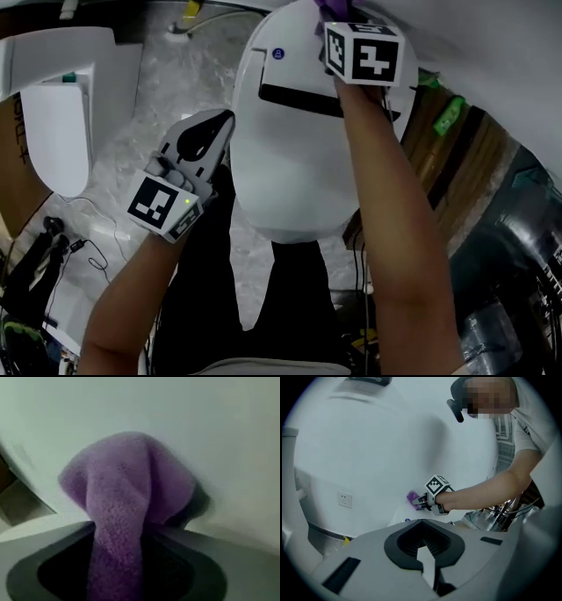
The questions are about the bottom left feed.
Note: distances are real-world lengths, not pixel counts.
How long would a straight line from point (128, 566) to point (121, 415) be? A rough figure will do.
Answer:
roughly 10 cm
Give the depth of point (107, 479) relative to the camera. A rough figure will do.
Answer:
roughly 9 cm
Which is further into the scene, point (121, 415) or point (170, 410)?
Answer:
point (121, 415)
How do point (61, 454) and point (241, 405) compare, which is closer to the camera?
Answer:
point (241, 405)
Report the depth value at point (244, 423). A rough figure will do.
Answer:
roughly 7 cm
